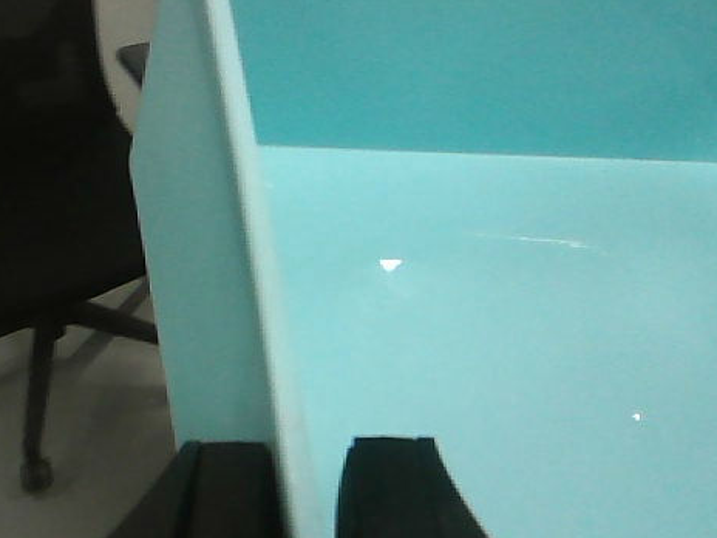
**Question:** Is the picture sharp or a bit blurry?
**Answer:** It is a bit blurry and grainy, with soft edges.

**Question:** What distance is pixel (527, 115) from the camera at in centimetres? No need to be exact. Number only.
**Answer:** 27

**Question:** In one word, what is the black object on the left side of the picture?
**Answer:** Chair

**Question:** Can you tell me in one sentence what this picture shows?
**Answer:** A close view of a light teal, smooth-walled container with its edge between two dark gripper fingers, and a black wheeled chair on a grey floor to the left.

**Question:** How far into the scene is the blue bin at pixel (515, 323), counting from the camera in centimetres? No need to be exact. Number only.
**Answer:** 25

